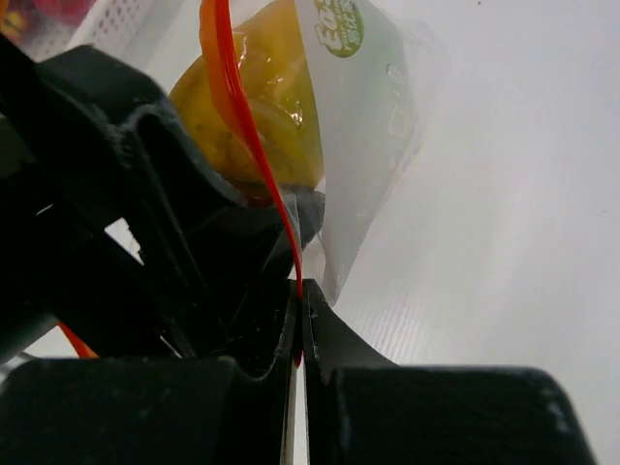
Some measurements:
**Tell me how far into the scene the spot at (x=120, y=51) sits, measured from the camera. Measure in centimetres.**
37.1

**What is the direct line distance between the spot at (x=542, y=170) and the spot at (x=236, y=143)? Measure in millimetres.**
372

